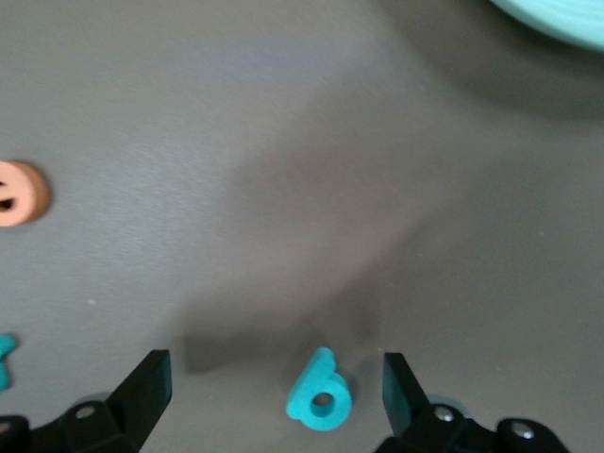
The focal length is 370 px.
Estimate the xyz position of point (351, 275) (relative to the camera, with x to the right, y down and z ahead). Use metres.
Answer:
(0.020, 0.020, 0.153)

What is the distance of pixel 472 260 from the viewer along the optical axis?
0.499 feet

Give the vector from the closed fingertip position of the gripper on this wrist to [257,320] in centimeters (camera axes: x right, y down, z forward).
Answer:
(-0.9, -2.0, -0.8)

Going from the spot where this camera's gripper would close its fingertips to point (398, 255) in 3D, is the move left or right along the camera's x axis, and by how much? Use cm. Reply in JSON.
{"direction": "right", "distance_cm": 5.0}

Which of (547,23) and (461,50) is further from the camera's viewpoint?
(461,50)

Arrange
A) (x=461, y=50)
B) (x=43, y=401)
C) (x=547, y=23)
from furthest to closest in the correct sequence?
(x=43, y=401)
(x=461, y=50)
(x=547, y=23)

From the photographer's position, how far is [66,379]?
159mm

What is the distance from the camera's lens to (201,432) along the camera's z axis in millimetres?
163

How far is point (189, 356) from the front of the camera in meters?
0.158

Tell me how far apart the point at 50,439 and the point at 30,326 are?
2.95 inches

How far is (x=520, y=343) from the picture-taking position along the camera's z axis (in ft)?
0.515

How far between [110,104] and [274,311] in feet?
0.351

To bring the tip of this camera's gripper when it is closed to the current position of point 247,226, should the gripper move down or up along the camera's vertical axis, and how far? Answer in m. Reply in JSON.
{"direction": "up", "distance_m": 0.060}

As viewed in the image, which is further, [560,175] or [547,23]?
[560,175]

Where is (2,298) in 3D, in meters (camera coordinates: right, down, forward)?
(-0.129, 0.030, 0.155)

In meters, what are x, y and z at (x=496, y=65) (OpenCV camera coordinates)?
(0.075, -0.063, 0.140)

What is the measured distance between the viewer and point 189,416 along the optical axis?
0.531ft

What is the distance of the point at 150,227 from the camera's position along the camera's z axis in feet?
0.493

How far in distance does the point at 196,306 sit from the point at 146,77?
9.5cm

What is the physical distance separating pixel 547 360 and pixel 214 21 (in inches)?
7.80

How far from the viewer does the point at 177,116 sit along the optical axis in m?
0.145

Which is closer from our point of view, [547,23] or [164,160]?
[547,23]

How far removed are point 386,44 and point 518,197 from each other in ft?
0.267

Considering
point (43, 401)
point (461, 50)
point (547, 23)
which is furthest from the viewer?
point (43, 401)

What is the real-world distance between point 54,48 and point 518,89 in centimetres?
18.2

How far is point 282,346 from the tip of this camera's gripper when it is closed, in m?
0.011

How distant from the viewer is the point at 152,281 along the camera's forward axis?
153 millimetres
